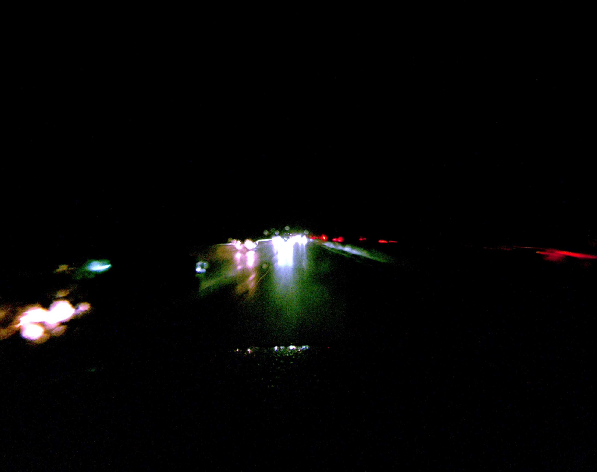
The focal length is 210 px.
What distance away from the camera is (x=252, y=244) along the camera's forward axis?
2797 centimetres

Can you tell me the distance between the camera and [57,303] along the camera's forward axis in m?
3.09

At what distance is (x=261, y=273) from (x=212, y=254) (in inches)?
564

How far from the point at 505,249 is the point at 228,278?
20.7 m

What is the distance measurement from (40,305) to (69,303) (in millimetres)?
355

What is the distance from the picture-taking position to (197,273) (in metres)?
5.96

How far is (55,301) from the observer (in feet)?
10.2

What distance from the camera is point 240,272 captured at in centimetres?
990

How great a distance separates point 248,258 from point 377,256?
10.4 meters

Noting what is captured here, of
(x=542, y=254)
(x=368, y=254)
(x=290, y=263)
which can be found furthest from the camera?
(x=542, y=254)

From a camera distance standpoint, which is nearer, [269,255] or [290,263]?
[290,263]

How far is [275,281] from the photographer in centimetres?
790

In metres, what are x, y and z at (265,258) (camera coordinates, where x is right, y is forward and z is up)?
(-2.69, 16.45, -1.58)

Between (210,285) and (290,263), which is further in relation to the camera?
(290,263)

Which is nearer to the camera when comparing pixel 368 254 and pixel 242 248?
pixel 368 254

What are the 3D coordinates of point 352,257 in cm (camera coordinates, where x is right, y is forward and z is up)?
(346, 1370, -124)

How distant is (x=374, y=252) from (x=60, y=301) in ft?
33.1

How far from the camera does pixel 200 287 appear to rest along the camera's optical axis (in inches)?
236

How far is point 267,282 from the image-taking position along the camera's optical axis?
779cm

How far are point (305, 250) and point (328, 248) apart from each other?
3638mm

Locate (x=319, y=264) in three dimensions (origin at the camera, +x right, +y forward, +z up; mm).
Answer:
(1114, 11763, -1449)

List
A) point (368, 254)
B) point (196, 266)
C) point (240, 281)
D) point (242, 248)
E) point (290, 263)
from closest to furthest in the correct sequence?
1. point (196, 266)
2. point (240, 281)
3. point (368, 254)
4. point (290, 263)
5. point (242, 248)

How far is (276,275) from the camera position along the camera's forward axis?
9.06 metres
